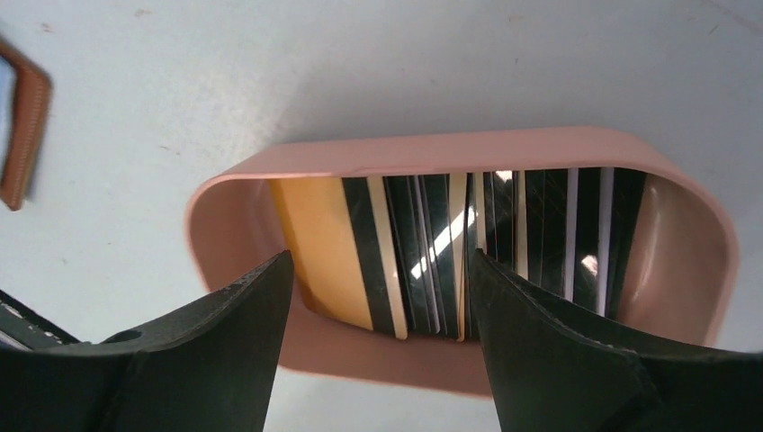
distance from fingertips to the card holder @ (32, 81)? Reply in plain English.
Looks like 202mm.
